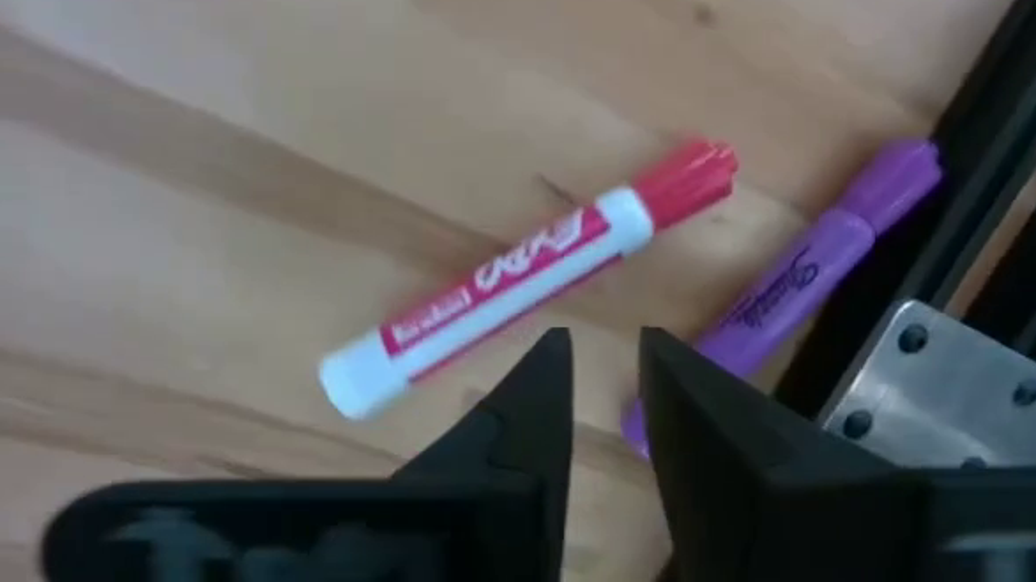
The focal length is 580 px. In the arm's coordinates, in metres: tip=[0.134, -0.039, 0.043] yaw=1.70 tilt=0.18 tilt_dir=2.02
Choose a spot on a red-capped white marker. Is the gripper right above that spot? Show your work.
Red-capped white marker: pixel (527, 282)
Where the gripper would land: (577, 288)
Offset right in the image ≈ -0.013 m
Offset up in the image ≈ 0.003 m
Image right, in the arm's axes = (cos(yaw), sin(yaw)) = (cos(1.70), sin(1.70)) = (-0.129, 0.992)
Image up, in the arm's axes = (-sin(yaw), cos(yaw)) = (-0.992, -0.129)
Move = offset right × image right + offset up × image up = -0.013 × (-0.129, 0.992) + 0.003 × (-0.992, -0.129) = (-0.001, -0.013) m
Goal = tip + move = (0.134, -0.039) + (-0.001, -0.013) = (0.133, -0.052) m
Distance to move = √((-0.001)² + (-0.013)²) = 0.013 m
Lined up (within 0.02 m)? 0.013 < 0.02, so yes
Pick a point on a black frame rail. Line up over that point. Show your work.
Black frame rail: pixel (1022, 140)
Where the gripper would land: (577, 288)
Offset right in the image ≈ 0.120 m
Offset up in the image ≈ 0.036 m
Image right, in the arm's axes = (cos(yaw), sin(yaw)) = (cos(1.70), sin(1.70)) = (-0.129, 0.992)
Image up, in the arm's axes = (-sin(yaw), cos(yaw)) = (-0.992, -0.129)
Move = offset right × image right + offset up × image up = 0.120 × (-0.129, 0.992) + 0.036 × (-0.992, -0.129) = (-0.051, 0.114) m
Goal = tip + move = (0.134, -0.039) + (-0.051, 0.114) = (0.083, 0.075) m
Distance to move = √((-0.051)² + 0.114²) = 0.125 m
Lined up before moving (within 0.02 m)? 0.125 ≥ 0.02, so no
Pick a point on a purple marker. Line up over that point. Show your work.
Purple marker: pixel (821, 273)
Where the gripper would land: (577, 288)
Offset right in the image ≈ 0.066 m
Offset up in the image ≈ 0.001 m
Image right, in the arm's axes = (cos(yaw), sin(yaw)) = (cos(1.70), sin(1.70)) = (-0.129, 0.992)
Image up, in the arm's axes = (-sin(yaw), cos(yaw)) = (-0.992, -0.129)
Move = offset right × image right + offset up × image up = 0.066 × (-0.129, 0.992) + 0.001 × (-0.992, -0.129) = (-0.010, 0.065) m
Goal = tip + move = (0.134, -0.039) + (-0.010, 0.065) = (0.124, 0.026) m
Distance to move = √((-0.010)² + 0.065²) = 0.066 m
Lined up before moving (within 0.02 m)? 0.066 ≥ 0.02, so no
